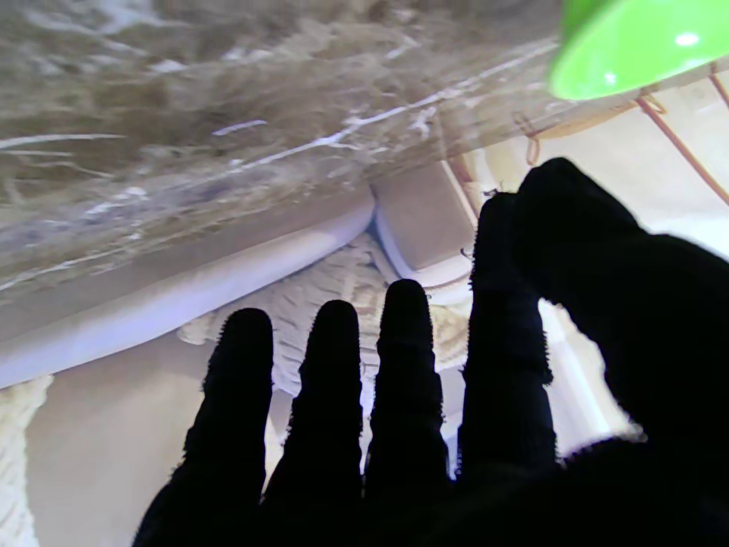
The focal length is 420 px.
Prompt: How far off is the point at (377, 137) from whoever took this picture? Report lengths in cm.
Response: 29.7 centimetres

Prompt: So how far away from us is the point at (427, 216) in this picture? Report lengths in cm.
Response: 42.8 centimetres

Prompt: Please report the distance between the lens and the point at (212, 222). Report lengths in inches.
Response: 15.3 inches

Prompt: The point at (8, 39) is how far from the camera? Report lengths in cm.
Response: 12.1 centimetres

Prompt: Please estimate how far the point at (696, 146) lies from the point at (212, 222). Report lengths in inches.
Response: 21.7 inches

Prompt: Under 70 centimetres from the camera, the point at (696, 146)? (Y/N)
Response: Y

